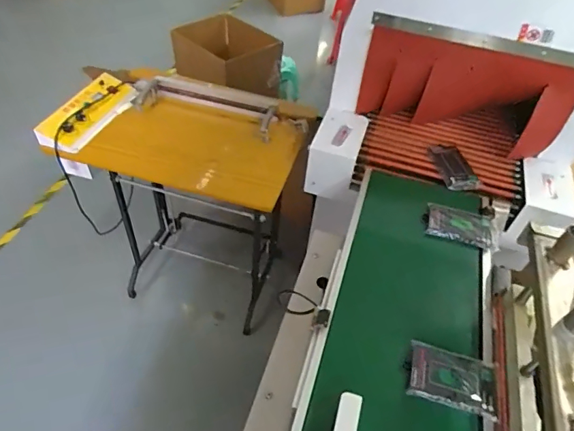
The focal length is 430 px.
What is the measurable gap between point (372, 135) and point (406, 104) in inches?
4.49

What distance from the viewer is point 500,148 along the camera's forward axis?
3.637 feet

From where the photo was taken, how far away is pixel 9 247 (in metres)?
1.66

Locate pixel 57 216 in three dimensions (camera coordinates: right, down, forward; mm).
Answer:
(-915, 2, 1712)

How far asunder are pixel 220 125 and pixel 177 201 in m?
0.52

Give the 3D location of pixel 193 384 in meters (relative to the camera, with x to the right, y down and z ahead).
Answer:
(-0.331, 0.593, 1.527)

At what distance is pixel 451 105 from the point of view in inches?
42.15

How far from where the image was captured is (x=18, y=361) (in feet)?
5.00

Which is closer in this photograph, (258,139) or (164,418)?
(258,139)

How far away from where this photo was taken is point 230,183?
1146mm

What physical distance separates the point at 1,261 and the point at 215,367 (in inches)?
36.13

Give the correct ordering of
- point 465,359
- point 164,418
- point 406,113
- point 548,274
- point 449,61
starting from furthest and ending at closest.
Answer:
1. point 164,418
2. point 406,113
3. point 449,61
4. point 465,359
5. point 548,274

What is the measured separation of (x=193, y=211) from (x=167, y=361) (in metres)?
0.57

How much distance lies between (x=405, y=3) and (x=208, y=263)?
1134mm

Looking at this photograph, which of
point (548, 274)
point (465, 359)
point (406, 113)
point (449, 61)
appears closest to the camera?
point (548, 274)

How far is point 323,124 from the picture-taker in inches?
44.63

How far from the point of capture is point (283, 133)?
1.21 meters

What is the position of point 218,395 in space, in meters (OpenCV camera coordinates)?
(-0.237, 0.620, 1.497)

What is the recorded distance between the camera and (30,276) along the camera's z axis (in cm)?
163.8

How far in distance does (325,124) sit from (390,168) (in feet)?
0.68

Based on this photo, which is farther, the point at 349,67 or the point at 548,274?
the point at 349,67

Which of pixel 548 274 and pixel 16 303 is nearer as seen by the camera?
pixel 548 274

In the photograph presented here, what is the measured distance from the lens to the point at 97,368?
1560 millimetres
